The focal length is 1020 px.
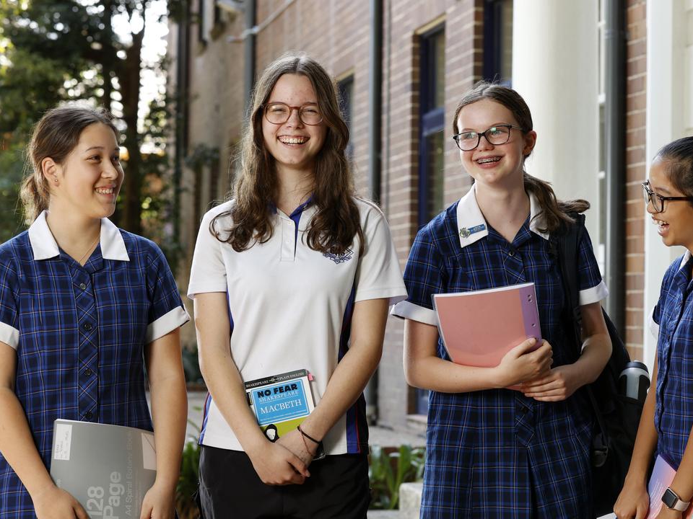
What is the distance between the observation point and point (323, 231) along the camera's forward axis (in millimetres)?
2615

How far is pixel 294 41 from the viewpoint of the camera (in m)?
12.3

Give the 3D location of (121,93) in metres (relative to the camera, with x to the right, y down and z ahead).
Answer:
(-3.44, -2.55, 15.71)

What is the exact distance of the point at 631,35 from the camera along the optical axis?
5.72m

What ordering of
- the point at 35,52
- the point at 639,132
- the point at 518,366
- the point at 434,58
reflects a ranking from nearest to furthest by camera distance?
the point at 518,366
the point at 639,132
the point at 434,58
the point at 35,52

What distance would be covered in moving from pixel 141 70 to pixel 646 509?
1444 cm

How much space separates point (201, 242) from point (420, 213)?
6.36 meters

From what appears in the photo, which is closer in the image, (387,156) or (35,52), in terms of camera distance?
(387,156)

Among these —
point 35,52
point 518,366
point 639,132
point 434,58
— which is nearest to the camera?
point 518,366

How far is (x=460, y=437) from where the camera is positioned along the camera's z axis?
272 cm

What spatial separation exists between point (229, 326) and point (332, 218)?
39cm

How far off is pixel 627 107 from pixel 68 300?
400cm

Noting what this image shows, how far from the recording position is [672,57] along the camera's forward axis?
5.22m

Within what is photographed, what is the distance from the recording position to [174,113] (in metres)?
17.1

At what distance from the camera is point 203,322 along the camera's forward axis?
8.58 ft

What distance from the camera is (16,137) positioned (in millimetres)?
14381

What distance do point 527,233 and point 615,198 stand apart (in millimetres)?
3116

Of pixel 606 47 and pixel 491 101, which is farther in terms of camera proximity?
pixel 606 47

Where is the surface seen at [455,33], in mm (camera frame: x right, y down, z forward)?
(871, -1803, 8077)

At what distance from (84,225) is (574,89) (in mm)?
2471

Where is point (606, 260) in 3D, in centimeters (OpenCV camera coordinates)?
(148, 1, 576)

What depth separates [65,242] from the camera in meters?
2.69
